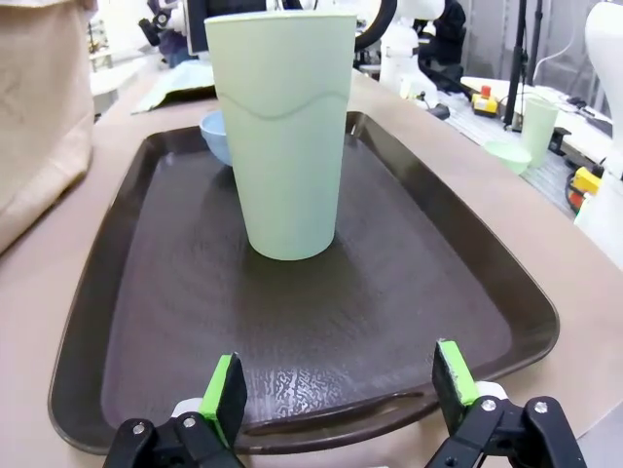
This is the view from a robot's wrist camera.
* **pixel [595, 76] z distance from camera:** 1887 mm
* **which farther pixel [228, 42] or pixel [382, 295]:** pixel [382, 295]
* **pixel [370, 378] depth:** 177 mm
* **pixel [127, 303] depth value:** 221 mm
* **depth to pixel [259, 184]:** 226 mm
* **pixel [422, 212] camera distance:** 298 mm
